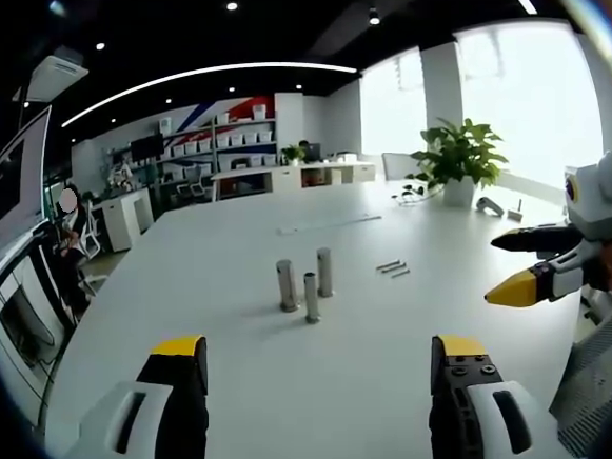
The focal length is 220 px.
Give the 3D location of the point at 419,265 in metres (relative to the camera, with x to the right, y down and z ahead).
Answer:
(0.199, 0.062, 0.352)

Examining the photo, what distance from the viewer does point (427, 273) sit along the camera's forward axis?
1.072ft

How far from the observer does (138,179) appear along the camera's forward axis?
340.3 cm

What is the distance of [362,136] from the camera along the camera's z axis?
169.08 inches

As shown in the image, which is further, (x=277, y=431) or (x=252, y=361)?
(x=252, y=361)

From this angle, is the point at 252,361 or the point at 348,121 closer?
the point at 252,361

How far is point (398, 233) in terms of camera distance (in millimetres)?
503

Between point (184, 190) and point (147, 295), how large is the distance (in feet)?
15.93

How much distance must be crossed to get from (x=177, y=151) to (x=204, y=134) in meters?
0.77

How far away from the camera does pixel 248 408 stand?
14.1cm

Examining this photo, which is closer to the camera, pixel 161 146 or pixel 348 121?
pixel 161 146

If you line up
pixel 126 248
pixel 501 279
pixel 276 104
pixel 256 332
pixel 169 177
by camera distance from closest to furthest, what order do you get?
pixel 256 332
pixel 501 279
pixel 126 248
pixel 169 177
pixel 276 104

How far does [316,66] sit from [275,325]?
448.6 centimetres

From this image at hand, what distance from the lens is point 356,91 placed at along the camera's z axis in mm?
4131

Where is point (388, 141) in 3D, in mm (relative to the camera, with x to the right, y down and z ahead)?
(1455, -1598, 3613)

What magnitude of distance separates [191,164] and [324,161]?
3.19 metres

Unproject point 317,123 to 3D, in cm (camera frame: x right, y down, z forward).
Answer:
(28.5, -279.4, 543.1)

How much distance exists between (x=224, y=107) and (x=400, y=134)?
13.552 ft

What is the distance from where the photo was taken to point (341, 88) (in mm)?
4620

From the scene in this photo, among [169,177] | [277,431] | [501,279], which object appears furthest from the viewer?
[169,177]

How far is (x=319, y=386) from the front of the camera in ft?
0.54

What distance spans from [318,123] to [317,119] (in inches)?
4.82

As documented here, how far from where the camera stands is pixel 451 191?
749mm
